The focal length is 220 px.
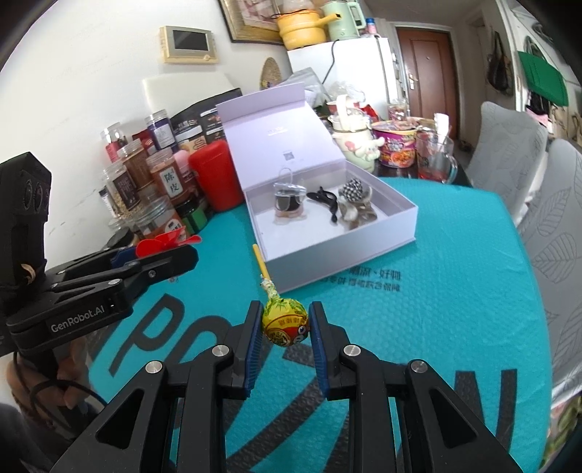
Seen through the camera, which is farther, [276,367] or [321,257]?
[321,257]

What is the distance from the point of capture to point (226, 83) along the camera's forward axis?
0.633 m

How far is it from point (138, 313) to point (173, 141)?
0.384 metres

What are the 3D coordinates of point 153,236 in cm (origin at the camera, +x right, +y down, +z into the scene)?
(-24.4, -2.2, 36.2)

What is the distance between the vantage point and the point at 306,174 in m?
0.427

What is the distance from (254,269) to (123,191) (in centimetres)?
30.7

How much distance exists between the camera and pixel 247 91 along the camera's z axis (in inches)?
28.91

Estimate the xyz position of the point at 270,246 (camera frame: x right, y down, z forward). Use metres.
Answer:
(-0.025, -0.003, 0.359)

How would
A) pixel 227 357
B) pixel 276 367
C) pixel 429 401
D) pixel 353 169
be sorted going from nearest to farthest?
pixel 429 401 → pixel 227 357 → pixel 276 367 → pixel 353 169

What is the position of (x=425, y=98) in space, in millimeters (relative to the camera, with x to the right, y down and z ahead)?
(2210, -2384, 2442)

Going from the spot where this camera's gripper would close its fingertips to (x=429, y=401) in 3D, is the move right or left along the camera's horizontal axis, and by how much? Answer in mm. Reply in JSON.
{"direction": "right", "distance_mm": 42}

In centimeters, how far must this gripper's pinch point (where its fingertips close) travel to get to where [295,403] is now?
11.8

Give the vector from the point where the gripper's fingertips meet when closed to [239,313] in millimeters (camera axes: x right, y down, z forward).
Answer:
(-60, 46, 144)

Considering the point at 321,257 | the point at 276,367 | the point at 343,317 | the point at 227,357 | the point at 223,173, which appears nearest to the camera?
the point at 227,357

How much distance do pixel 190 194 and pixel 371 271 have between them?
0.391 metres

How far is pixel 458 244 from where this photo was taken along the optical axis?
259mm

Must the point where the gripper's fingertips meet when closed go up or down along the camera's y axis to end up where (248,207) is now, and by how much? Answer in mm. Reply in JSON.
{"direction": "up", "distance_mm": 105}

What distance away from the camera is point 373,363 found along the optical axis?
6.6cm

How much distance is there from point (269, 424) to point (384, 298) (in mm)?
185

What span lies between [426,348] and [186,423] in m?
0.225

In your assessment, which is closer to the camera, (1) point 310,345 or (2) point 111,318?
(2) point 111,318

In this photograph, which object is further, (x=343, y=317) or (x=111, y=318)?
(x=343, y=317)

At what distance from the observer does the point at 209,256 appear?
1.261 ft

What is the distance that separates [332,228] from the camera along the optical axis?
0.356m

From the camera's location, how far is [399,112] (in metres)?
0.649

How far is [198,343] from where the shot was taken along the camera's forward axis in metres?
0.249

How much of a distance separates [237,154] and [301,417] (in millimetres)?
466
